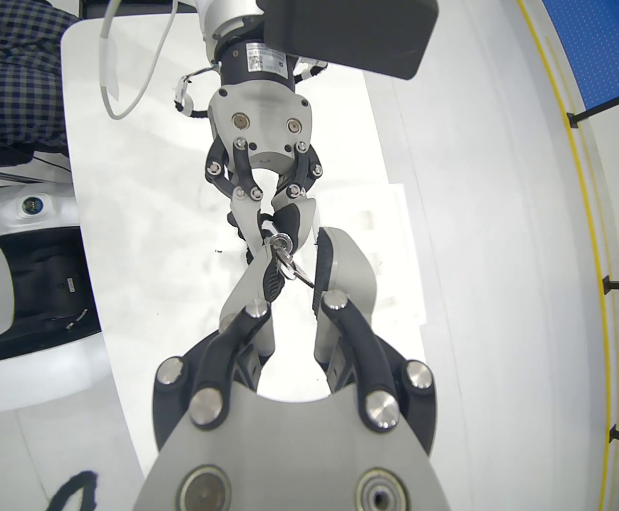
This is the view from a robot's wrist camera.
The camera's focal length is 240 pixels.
### Need depth of pixel (279, 309) from the camera. In millimeters, please. Just the number.
455

### Say how far the lock @ (281, 239) is from pixel (279, 309). In millimeters, please. Just the number.
307

### Could you estimate how far pixel (125, 438) is from the camera? In millimeters, please. Just the number.
860

